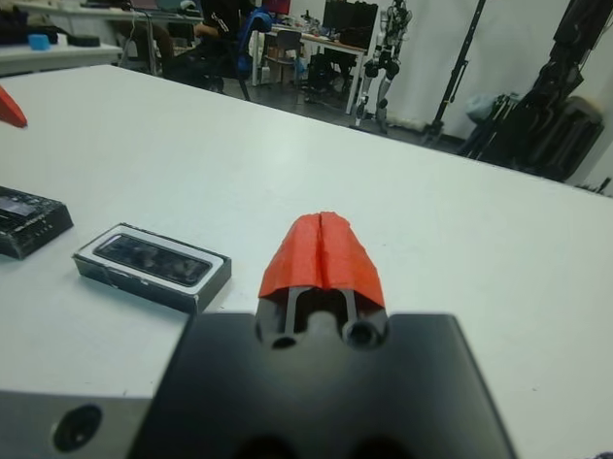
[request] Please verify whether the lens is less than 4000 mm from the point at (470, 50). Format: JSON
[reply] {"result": true}
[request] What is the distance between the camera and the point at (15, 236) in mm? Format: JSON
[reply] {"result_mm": 221}
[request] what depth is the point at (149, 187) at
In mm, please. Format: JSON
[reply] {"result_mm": 342}
